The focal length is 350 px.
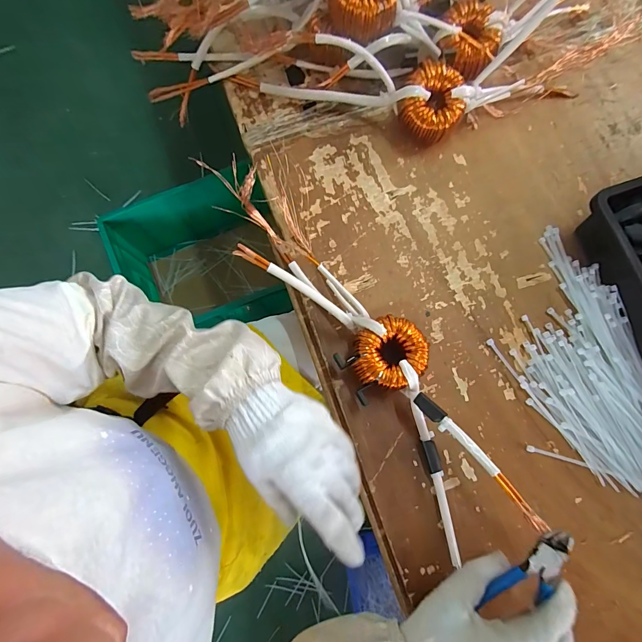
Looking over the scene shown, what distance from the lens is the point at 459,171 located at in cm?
45.6

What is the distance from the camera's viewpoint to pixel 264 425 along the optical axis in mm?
281

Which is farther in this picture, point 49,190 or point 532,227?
point 49,190

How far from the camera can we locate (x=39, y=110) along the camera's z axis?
1.685 meters

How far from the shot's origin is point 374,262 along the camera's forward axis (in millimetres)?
429

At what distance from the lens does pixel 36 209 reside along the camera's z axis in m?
1.790

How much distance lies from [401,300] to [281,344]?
0.180 m

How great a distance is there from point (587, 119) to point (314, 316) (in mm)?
445

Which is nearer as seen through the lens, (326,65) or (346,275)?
(346,275)

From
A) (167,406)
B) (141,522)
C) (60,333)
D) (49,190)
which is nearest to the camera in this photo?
(141,522)

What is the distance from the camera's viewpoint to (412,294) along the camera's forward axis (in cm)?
41.7

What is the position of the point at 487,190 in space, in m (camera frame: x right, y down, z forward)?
(0.212, -0.163, 0.445)

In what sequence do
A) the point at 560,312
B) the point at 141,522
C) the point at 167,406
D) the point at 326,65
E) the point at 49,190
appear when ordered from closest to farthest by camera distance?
the point at 141,522
the point at 560,312
the point at 167,406
the point at 326,65
the point at 49,190

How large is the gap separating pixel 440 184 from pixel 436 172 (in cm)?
1.7

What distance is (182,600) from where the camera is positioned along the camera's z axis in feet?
0.792

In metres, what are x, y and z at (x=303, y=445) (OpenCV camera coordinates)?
(-0.013, 0.104, 0.279)

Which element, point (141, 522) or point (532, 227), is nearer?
point (141, 522)

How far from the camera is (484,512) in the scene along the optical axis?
349mm

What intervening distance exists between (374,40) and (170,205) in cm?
82.9

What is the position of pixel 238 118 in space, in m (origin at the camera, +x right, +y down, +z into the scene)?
(-0.107, -0.264, 0.484)

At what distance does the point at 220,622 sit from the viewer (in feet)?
3.108

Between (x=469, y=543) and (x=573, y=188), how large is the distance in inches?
17.50

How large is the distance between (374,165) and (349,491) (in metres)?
0.389
